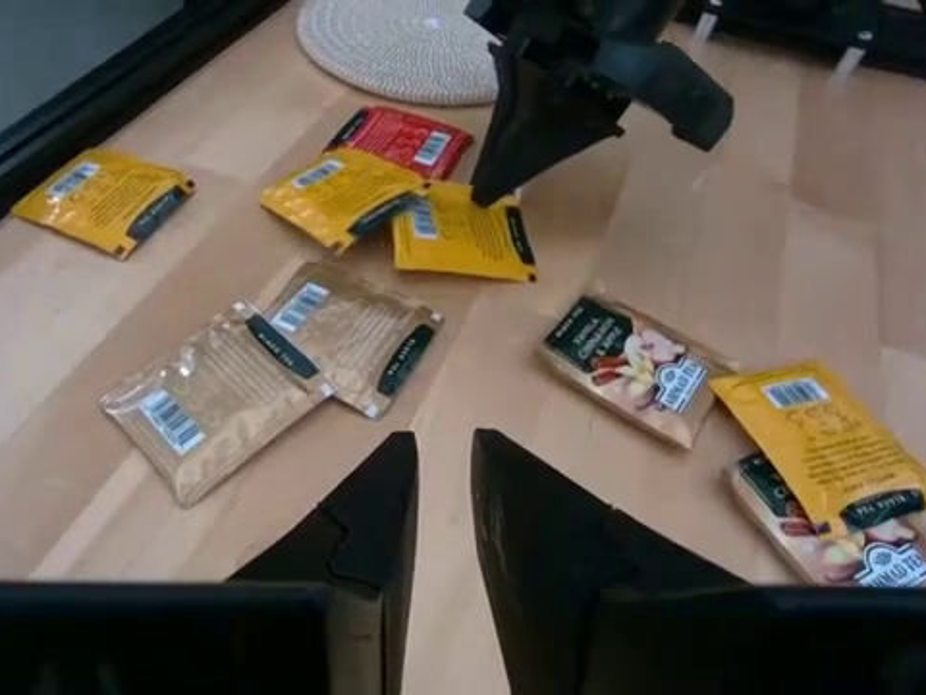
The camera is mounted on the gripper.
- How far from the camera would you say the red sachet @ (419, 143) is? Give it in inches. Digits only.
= 14.7
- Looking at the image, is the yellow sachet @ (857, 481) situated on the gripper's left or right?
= right
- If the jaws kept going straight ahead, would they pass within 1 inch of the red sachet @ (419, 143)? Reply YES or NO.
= NO
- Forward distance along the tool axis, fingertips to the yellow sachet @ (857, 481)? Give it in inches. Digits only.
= 4.6
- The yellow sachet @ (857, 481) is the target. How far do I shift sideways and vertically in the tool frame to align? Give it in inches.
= right: 6.9, down: 3.0
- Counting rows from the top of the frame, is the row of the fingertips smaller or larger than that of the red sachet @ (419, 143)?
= larger
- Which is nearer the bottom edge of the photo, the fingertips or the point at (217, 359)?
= the fingertips
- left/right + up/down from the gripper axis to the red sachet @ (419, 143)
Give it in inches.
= right: 0.3, up: 1.8
